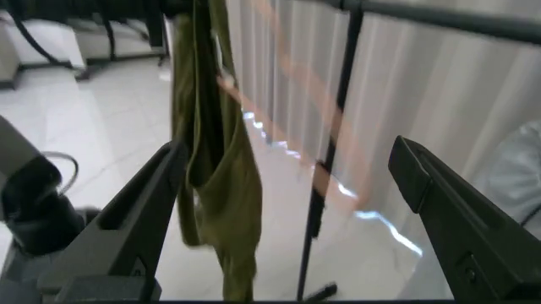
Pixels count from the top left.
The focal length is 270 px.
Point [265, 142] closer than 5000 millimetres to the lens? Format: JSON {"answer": true}
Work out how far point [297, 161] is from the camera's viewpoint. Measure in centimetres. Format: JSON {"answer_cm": 201.8}
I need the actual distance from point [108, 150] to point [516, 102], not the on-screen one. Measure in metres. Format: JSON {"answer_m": 2.276}
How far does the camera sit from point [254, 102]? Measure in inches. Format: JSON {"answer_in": 91.7}
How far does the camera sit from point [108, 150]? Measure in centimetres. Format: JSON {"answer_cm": 199.5}
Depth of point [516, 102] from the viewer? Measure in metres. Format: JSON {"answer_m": 0.862}
